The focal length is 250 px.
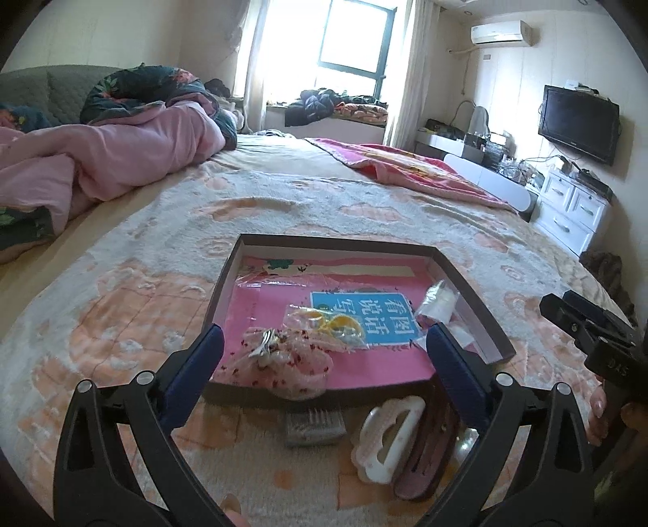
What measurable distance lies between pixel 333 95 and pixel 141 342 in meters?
3.039

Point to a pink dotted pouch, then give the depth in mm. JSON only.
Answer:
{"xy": [292, 365], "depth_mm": 153}

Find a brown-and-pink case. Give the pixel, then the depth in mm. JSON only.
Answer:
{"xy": [429, 454], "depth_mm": 123}

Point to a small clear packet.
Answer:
(435,302)

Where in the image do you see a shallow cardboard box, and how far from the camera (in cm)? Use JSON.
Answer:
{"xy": [227, 280], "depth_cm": 26.4}

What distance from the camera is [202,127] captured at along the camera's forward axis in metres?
0.668

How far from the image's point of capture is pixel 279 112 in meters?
2.396

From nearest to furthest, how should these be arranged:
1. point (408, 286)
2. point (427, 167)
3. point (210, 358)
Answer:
point (210, 358)
point (408, 286)
point (427, 167)

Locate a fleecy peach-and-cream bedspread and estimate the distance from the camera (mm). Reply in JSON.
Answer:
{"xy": [122, 308], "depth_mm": 218}

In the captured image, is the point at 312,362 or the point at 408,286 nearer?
the point at 312,362

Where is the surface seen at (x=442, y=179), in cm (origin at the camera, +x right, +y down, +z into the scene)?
(52.0, -34.2, 96.3)

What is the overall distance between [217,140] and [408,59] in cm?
257.7

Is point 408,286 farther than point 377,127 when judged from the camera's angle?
No

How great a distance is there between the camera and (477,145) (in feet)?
6.640

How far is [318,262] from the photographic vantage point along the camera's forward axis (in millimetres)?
358

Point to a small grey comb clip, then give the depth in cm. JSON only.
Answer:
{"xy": [314, 428], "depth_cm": 14.3}

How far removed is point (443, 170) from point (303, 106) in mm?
1820

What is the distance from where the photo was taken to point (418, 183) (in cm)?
78.2

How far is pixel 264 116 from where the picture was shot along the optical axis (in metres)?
2.299

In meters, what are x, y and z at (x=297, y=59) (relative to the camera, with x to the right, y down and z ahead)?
(-0.321, -2.522, 2.424)

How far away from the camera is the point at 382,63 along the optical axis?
263.3 cm

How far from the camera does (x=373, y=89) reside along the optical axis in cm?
285.2

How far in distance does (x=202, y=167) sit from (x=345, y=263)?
537mm
